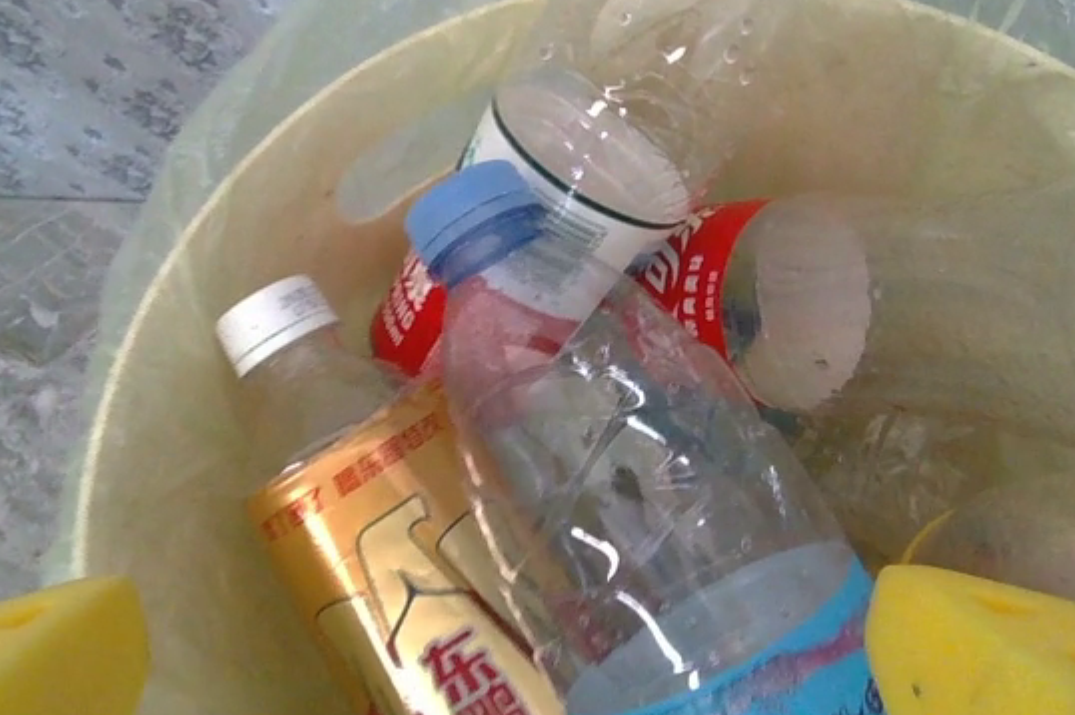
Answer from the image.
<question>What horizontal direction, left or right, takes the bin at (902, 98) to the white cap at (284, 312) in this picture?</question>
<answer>Left</answer>
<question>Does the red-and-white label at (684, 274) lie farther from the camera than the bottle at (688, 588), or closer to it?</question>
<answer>Farther</answer>
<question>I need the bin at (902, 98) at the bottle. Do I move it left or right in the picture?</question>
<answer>Left</answer>
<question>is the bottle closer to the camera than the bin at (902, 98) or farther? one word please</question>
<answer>Closer</answer>
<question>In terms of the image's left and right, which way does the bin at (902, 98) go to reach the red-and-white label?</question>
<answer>Left</answer>
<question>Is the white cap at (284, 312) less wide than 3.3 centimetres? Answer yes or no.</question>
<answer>Yes</answer>
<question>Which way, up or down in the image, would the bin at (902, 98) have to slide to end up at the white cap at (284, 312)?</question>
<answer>Down</answer>
